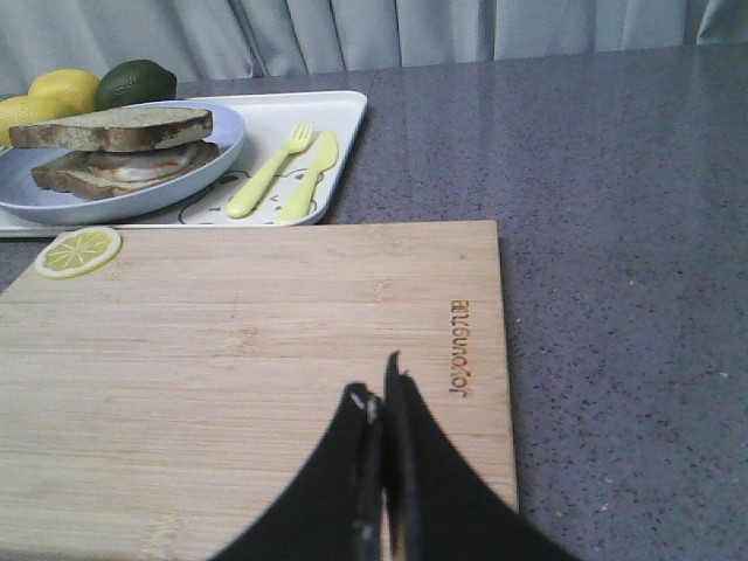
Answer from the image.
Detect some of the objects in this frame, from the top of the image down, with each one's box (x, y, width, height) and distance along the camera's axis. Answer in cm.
1. green avocado: [95, 60, 83, 50]; 60.1 cm
2. yellow lemon: [28, 69, 71, 44]; 62.1 cm
3. white tray: [0, 91, 367, 146]; 61.9 cm
4. yellow lemon: [0, 96, 76, 50]; 58.0 cm
5. light blue plate: [0, 101, 245, 125]; 50.4 cm
6. sandwich: [9, 106, 210, 94]; 44.6 cm
7. yellow plastic fork: [227, 123, 86, 96]; 46.4 cm
8. yellow plastic knife: [277, 131, 62, 92]; 52.2 cm
9. wooden cutting board: [0, 221, 517, 339]; 29.8 cm
10. lemon slice: [35, 227, 87, 52]; 41.5 cm

